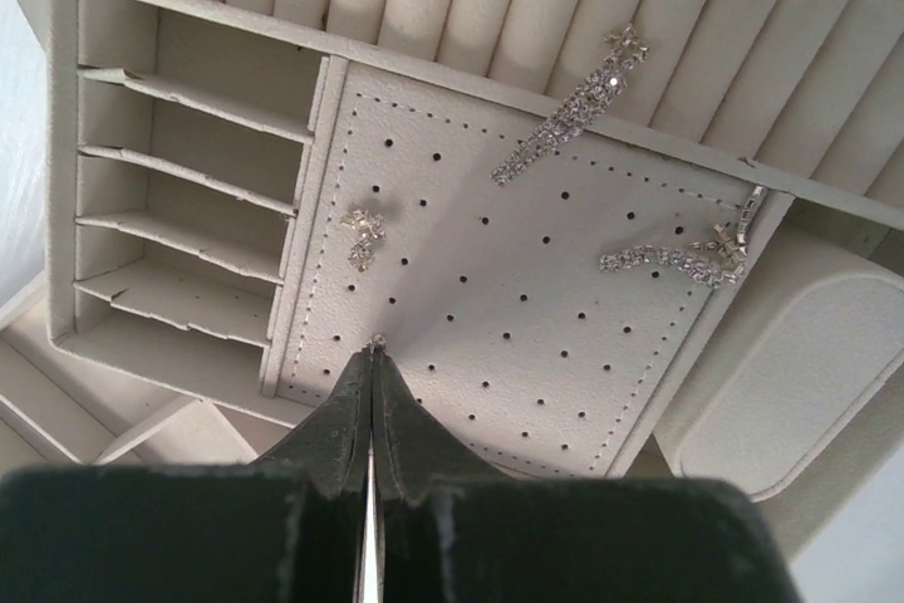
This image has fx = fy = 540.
[INFO] the jewelry @ column 585, row 106 from gripper fingertips: 8.2 centimetres
